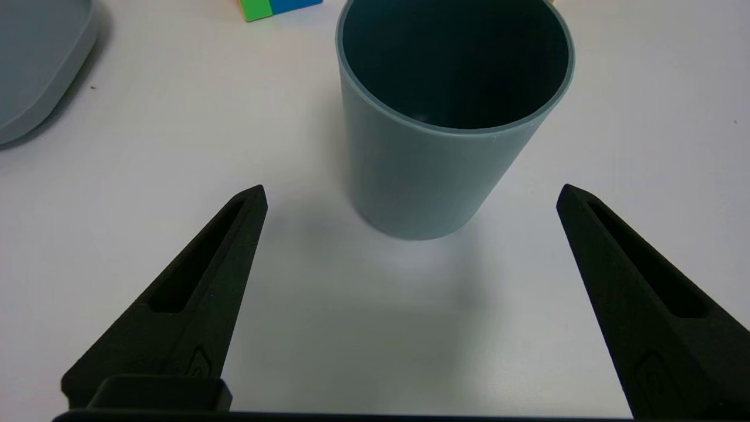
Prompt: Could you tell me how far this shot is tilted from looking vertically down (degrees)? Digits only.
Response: 24

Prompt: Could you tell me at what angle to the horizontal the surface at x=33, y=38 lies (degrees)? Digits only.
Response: 5

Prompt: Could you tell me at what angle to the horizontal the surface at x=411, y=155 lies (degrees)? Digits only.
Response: 88

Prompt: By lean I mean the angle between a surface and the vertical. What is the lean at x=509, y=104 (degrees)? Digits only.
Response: 1

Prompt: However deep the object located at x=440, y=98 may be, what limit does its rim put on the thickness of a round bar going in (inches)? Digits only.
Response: 2.5

